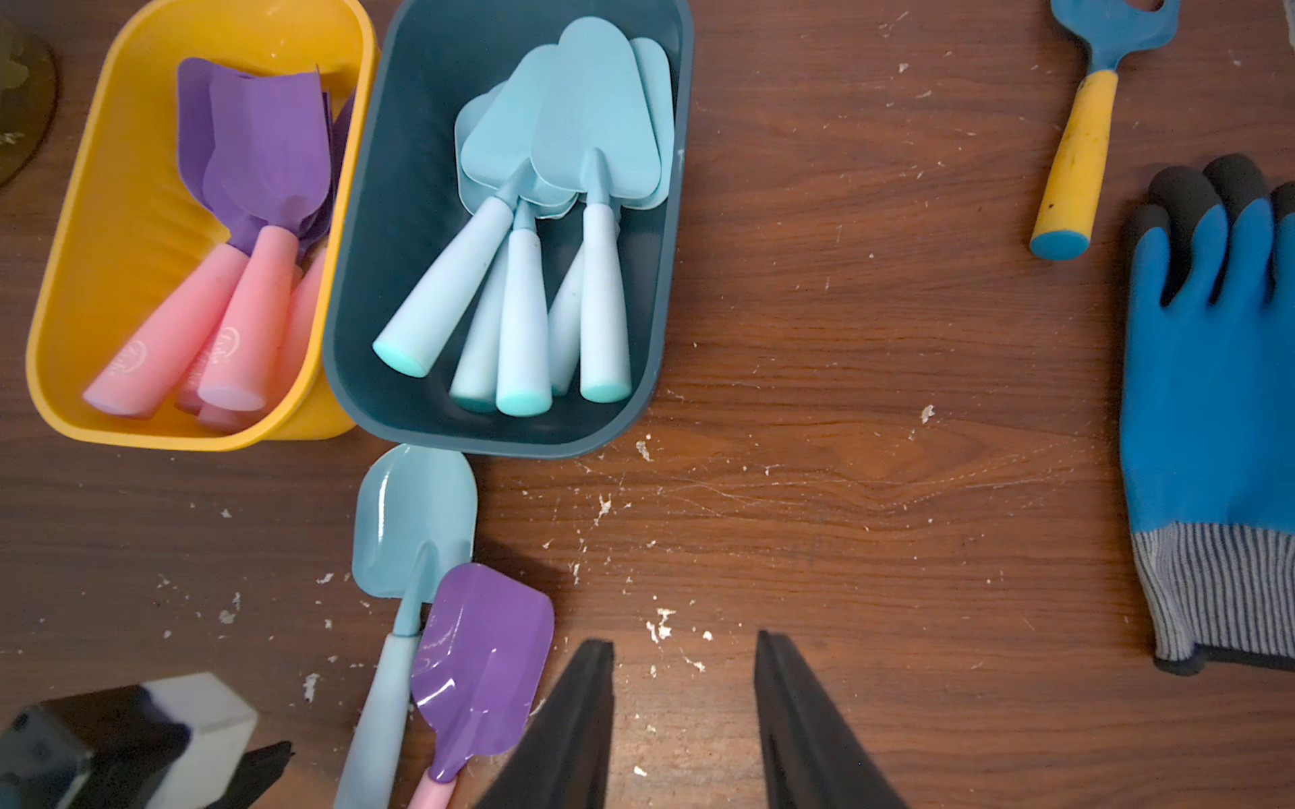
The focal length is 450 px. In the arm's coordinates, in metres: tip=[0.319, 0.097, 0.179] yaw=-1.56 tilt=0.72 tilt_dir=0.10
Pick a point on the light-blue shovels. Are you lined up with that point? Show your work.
Light-blue shovels: pixel (589, 127)
Going straight down, the gripper lands at: (698, 584)
Error right in the picture ≈ -0.061 m
Error up in the picture ≈ 0.244 m
Picture right, in the arm's axes = (cos(yaw), sin(yaw)) = (cos(-1.56), sin(-1.56)) = (0.011, -1.000)
Picture up, in the arm's axes = (-sin(yaw), cos(yaw)) = (1.000, 0.011)
Move = error right × picture right + error up × picture up = -0.061 × (0.011, -1.000) + 0.244 × (1.000, 0.011) = (0.243, 0.064) m
Goal = tip + move = (0.319, 0.097) + (0.243, 0.064) = (0.562, 0.161) m
Length of the move = √(0.243² + 0.064²) = 0.251 m
Lined up (within 0.02 m)? 0.251 ≥ 0.02, so no
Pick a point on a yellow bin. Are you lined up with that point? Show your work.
Yellow bin: pixel (133, 210)
Going straight down, the gripper lands at: (698, 584)
Error right in the picture ≈ -0.335 m
Error up in the picture ≈ 0.198 m
Picture right, in the arm's axes = (cos(yaw), sin(yaw)) = (cos(-1.56), sin(-1.56)) = (0.011, -1.000)
Picture up, in the arm's axes = (-sin(yaw), cos(yaw)) = (1.000, 0.011)
Move = error right × picture right + error up × picture up = -0.335 × (0.011, -1.000) + 0.198 × (1.000, 0.011) = (0.194, 0.337) m
Goal = tip + move = (0.319, 0.097) + (0.194, 0.337) = (0.513, 0.434) m
Length of the move = √(0.194² + 0.337²) = 0.389 m
Lined up (within 0.02 m)? 0.389 ≥ 0.02, so no
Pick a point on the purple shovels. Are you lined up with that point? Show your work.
Purple shovels: pixel (267, 141)
Going straight down, the gripper lands at: (698, 584)
Error right in the picture ≈ -0.261 m
Error up in the picture ≈ 0.242 m
Picture right, in the arm's axes = (cos(yaw), sin(yaw)) = (cos(-1.56), sin(-1.56)) = (0.011, -1.000)
Picture up, in the arm's axes = (-sin(yaw), cos(yaw)) = (1.000, 0.011)
Move = error right × picture right + error up × picture up = -0.261 × (0.011, -1.000) + 0.242 × (1.000, 0.011) = (0.239, 0.264) m
Goal = tip + move = (0.319, 0.097) + (0.239, 0.264) = (0.558, 0.361) m
Length of the move = √(0.239² + 0.264²) = 0.356 m
Lined up (within 0.02 m)? 0.356 ≥ 0.02, so no
